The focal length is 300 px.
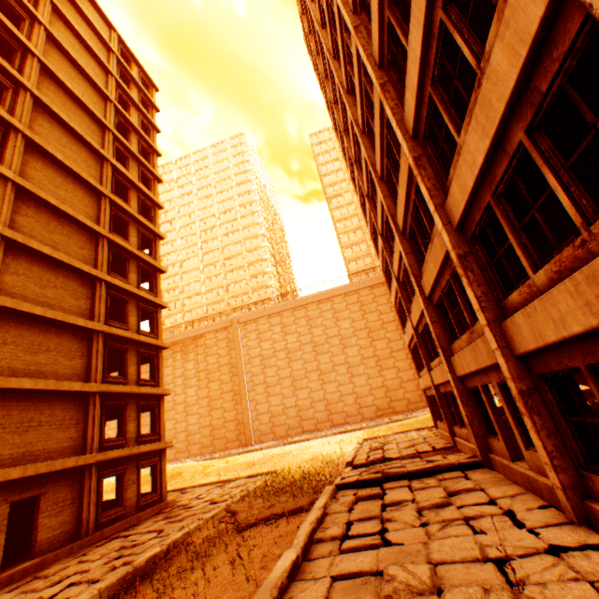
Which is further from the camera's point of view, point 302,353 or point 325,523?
point 302,353

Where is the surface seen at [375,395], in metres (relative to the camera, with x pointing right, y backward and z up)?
(9.87, -38.75, -12.41)

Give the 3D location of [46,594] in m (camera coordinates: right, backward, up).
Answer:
(-6.84, -8.09, -7.98)

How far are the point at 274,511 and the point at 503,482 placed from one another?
714 centimetres

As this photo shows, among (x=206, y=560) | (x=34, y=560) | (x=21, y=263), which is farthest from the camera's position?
(x=21, y=263)

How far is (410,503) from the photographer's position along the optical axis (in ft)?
25.1

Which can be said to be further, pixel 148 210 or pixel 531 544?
pixel 148 210

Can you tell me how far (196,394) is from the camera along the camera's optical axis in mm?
45219

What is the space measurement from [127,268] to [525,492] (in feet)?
70.4

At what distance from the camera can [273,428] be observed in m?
40.7

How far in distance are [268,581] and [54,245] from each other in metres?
17.0

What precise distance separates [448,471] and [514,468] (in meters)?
2.69

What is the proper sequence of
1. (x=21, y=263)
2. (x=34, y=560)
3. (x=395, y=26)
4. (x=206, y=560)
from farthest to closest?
(x=21, y=263) → (x=34, y=560) → (x=206, y=560) → (x=395, y=26)

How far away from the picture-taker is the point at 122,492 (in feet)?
48.2

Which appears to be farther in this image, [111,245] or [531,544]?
[111,245]

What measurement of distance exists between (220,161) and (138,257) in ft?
202

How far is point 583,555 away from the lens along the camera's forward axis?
13.6 feet

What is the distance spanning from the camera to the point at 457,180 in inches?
240

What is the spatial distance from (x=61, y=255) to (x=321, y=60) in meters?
22.3

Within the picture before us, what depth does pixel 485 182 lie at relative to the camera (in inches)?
209

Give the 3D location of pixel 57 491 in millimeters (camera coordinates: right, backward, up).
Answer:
(-9669, -11969, -7686)

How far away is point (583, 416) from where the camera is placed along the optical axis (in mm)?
4625

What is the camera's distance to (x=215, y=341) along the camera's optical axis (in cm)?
4722
